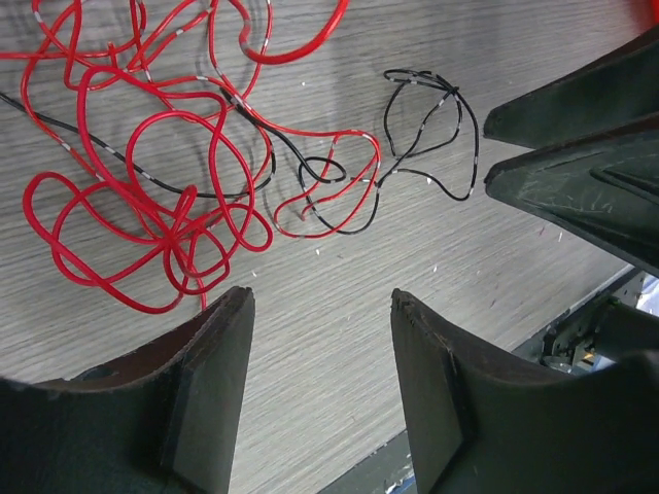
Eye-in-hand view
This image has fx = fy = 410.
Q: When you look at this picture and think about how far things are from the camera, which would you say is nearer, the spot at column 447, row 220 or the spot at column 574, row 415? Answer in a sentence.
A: Of the spot at column 447, row 220 and the spot at column 574, row 415, the shallower in depth is the spot at column 574, row 415.
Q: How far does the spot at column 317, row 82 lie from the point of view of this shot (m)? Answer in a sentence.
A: The depth at the spot at column 317, row 82 is 0.17 metres.
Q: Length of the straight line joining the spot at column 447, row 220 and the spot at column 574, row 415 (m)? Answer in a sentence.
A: Measured in 3D, the distance from the spot at column 447, row 220 to the spot at column 574, row 415 is 0.21 metres.
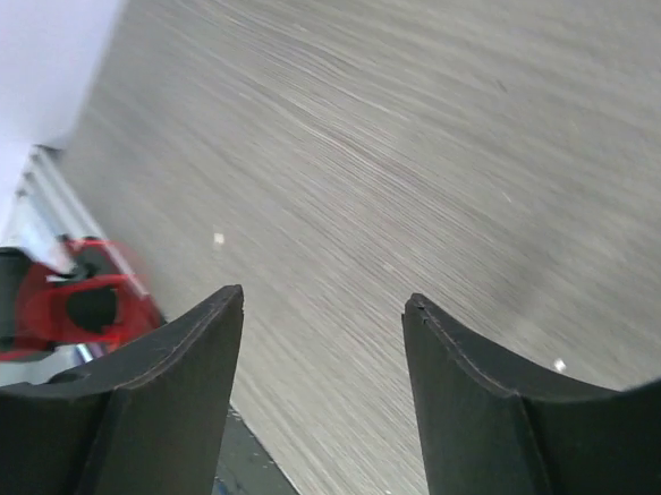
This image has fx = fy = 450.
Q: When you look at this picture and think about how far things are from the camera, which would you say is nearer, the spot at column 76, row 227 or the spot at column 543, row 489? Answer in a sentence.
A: Of the spot at column 76, row 227 and the spot at column 543, row 489, the shallower in depth is the spot at column 543, row 489.
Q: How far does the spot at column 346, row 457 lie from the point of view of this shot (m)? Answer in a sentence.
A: The depth at the spot at column 346, row 457 is 0.30 metres.
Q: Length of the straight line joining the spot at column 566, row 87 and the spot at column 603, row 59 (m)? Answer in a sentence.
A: Measured in 3D, the distance from the spot at column 566, row 87 to the spot at column 603, row 59 is 0.02 metres.
